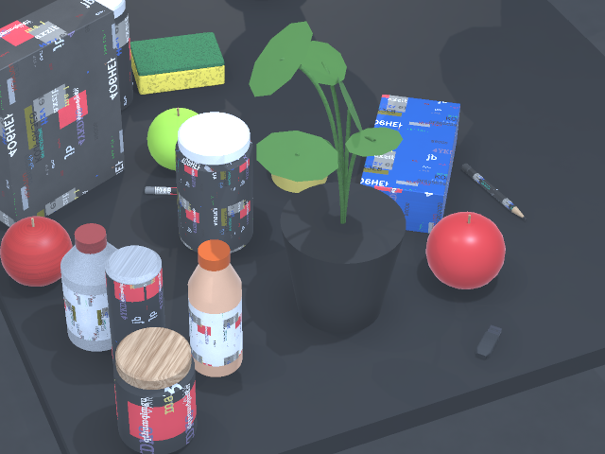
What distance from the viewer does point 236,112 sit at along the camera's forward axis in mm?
1850

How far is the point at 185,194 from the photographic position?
1608mm

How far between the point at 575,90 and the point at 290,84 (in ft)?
1.138

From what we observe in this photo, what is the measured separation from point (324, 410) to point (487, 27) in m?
0.701

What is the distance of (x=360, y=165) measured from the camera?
177.8 centimetres

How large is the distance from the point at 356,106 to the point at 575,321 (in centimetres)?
42.2

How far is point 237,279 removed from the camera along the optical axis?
146.9 centimetres

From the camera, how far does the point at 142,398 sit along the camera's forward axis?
4.551 ft

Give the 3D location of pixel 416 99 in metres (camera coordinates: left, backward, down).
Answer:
(-0.130, -1.781, -0.145)

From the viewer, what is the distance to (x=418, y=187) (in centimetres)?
166.0

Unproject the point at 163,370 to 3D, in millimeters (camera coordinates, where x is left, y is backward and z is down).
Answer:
(124, -1383, 127)

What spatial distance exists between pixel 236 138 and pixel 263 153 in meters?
0.212

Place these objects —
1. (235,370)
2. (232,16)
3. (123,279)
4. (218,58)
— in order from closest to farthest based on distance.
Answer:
(123,279), (235,370), (218,58), (232,16)

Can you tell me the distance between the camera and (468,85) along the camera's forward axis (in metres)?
1.901

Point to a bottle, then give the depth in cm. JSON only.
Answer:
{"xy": [216, 311], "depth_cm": 146.3}

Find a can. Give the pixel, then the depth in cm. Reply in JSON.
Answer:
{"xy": [133, 291], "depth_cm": 143.5}

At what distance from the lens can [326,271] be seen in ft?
4.909

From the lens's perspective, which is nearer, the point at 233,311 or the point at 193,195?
the point at 233,311

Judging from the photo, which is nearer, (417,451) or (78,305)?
(78,305)
